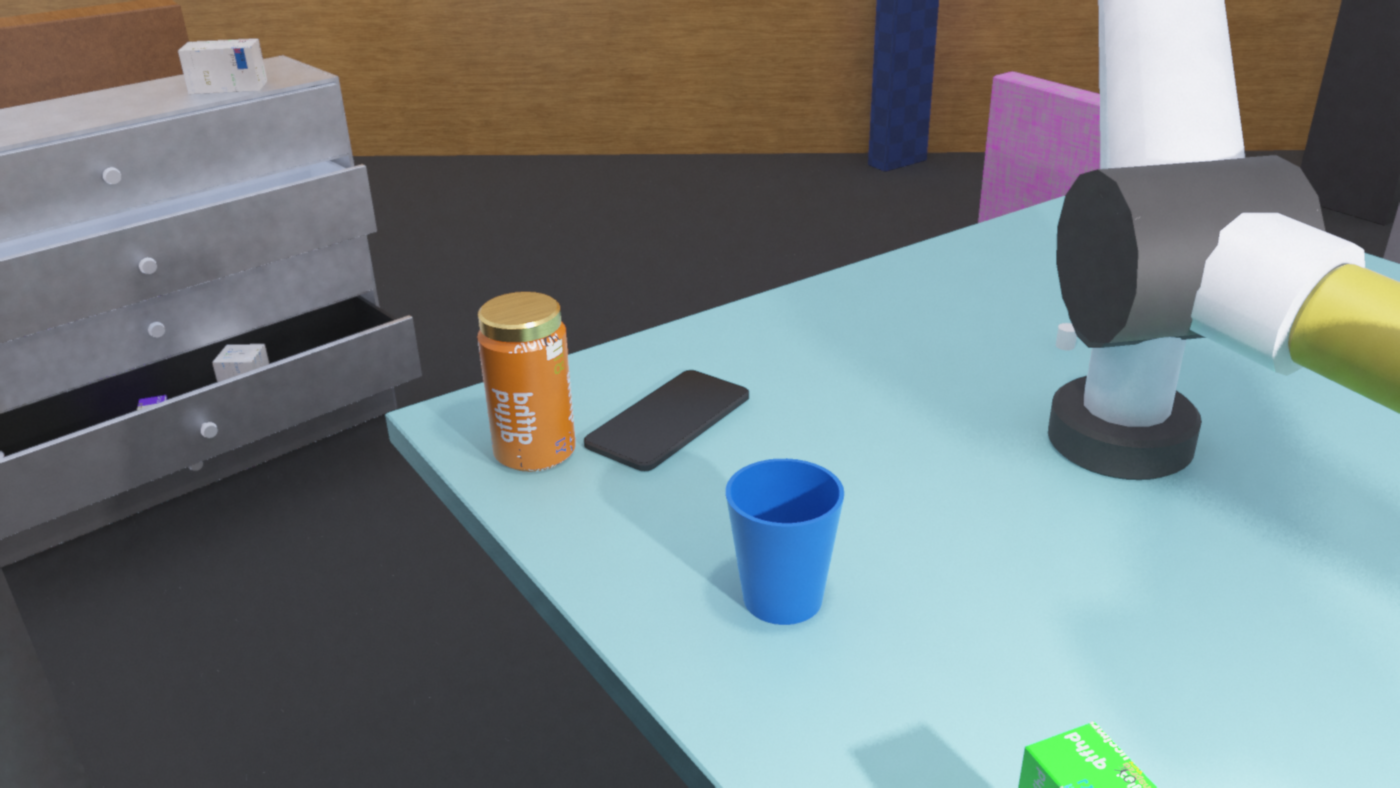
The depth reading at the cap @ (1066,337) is 1025 mm.
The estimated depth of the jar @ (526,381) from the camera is 835 mm.
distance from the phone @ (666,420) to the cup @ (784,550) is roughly 264 mm
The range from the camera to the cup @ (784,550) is 684 mm.
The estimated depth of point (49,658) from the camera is 1863 mm.
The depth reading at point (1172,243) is 508 mm.
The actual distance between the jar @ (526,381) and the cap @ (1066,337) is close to 493 mm.
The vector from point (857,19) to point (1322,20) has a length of 1485 mm.
